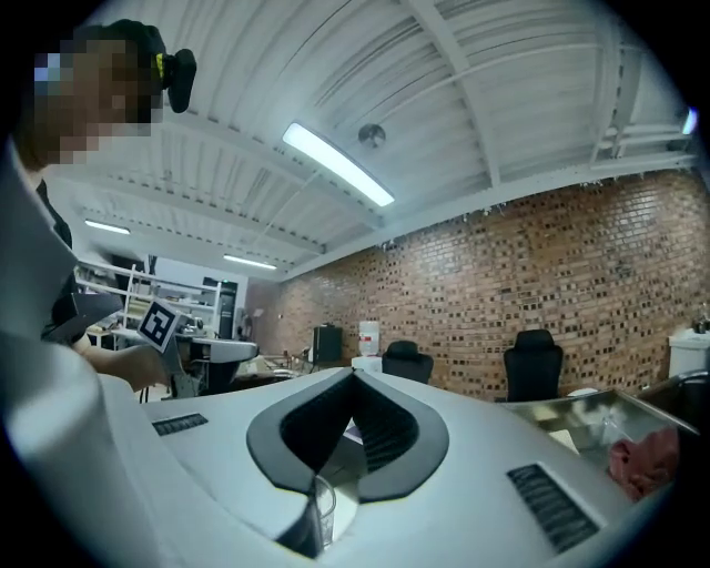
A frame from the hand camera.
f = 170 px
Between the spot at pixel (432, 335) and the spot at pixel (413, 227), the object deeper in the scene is the spot at pixel (413, 227).
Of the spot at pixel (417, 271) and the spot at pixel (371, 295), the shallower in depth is the spot at pixel (417, 271).
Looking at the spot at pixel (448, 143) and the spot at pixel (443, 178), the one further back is the spot at pixel (443, 178).
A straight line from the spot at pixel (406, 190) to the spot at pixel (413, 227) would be 63 cm long.
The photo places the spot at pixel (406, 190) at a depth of 241 cm.
